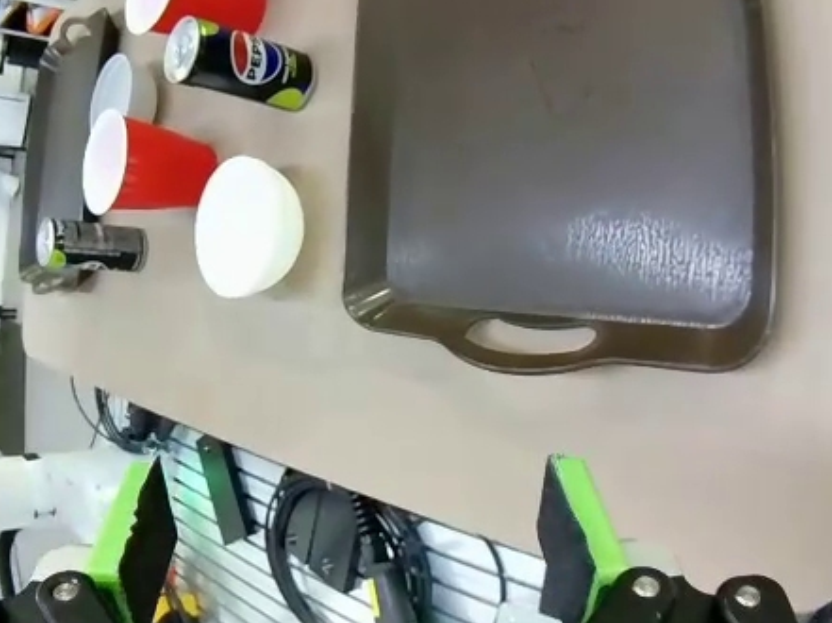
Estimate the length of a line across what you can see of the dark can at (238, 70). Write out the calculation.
True size ≈ 4.9 cm
Edge pixels: (233, 95), (247, 34)
Size in the image = √((247 − 233)² + (95 − 34)²) = 63 px
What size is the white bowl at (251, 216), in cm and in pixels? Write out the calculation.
True size ≈ 10.9 cm
Edge pixels: (249, 157), (249, 295)
Size in the image = 295 − 157 = 138 px
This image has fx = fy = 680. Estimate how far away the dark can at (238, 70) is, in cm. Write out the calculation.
Depth = focal length × true size / size in the image = 680 × 4.9 / 63 = 52.9 cm
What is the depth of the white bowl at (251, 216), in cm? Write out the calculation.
Depth = focal length × true size / size in the image = 680 × 10.9 / 138 = 53.7 cm
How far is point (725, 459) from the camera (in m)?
0.30
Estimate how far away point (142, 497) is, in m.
0.13
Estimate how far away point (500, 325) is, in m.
0.41
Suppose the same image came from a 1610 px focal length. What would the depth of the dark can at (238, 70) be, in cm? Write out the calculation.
Depth = focal length × true size / size in the image = 1610 × 4.9 / 63 = 125.2 cm
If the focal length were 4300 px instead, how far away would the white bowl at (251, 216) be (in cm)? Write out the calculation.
Depth = focal length × true size / size in the image = 4300 × 10.9 / 138 = 339.6 cm
